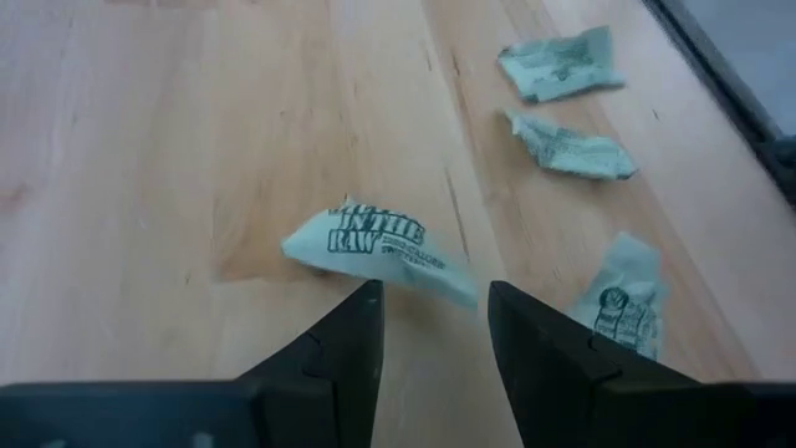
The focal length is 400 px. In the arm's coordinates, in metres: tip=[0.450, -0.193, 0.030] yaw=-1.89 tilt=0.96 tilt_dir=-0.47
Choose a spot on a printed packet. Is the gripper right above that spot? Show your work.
Printed packet: pixel (378, 237)
Where the gripper would land: (438, 298)
Offset right in the image ≈ -0.019 m
Offset up in the image ≈ 0.012 m
Image right, in the arm's axes = (cos(yaw), sin(yaw)) = (cos(-1.89), sin(-1.89)) = (-0.314, -0.949)
Image up, in the arm's axes = (-sin(yaw), cos(yaw)) = (0.949, -0.314)
Move = offset right * image right + offset up * image up = -0.019 * (-0.314, -0.949) + 0.012 * (0.949, -0.314) = (0.017, 0.014) m
Goal = tip + move = (0.450, -0.193) + (0.017, 0.014) = (0.467, -0.179) m
Distance to move = sqrt(0.017^2 + 0.014^2) = 0.022 m
Lined up (within 0.02 m)? 0.022 >= 0.02, so no
